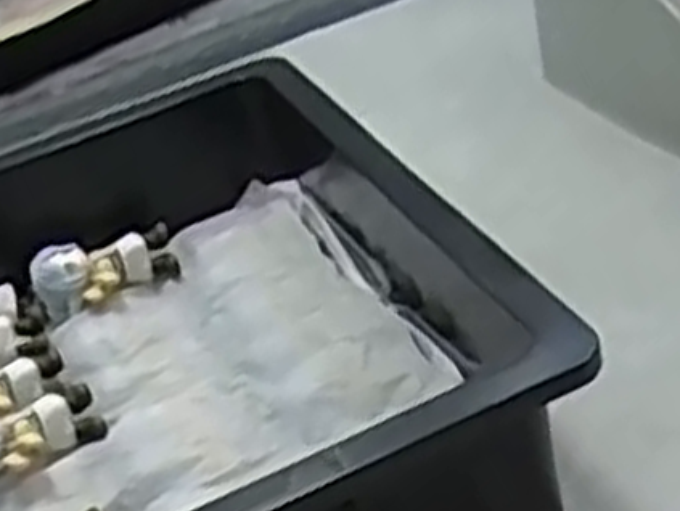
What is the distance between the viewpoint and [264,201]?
2.077 ft

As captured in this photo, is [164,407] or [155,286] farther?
[155,286]

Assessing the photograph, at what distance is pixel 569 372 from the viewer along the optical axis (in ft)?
1.281

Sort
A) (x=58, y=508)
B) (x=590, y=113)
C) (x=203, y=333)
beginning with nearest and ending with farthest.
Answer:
(x=58, y=508), (x=203, y=333), (x=590, y=113)

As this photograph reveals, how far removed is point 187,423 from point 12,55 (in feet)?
1.482

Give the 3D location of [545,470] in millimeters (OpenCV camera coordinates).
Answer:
(70, 73, 422)

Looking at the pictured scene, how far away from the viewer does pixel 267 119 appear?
2.008 feet

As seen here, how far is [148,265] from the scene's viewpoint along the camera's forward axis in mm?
606

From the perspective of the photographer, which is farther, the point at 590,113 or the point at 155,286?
the point at 590,113

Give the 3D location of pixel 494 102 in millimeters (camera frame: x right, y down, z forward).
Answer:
(91, -91, 751)

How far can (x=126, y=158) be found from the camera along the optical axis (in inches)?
25.31

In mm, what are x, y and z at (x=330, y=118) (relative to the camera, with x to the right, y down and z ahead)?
(-3, -60, 567)

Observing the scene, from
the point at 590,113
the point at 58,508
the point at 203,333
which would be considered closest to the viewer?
the point at 58,508

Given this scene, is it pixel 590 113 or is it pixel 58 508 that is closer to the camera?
pixel 58 508

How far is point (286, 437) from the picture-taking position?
491mm

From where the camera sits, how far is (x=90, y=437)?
51.8 centimetres

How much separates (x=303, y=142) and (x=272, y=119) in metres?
0.018

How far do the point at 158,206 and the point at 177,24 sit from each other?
345 mm

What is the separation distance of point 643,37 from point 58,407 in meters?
0.346

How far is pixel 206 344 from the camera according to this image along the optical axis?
0.550 m

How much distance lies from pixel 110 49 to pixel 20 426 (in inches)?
19.07

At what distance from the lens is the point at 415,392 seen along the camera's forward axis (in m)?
0.485

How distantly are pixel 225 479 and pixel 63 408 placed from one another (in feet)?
0.267
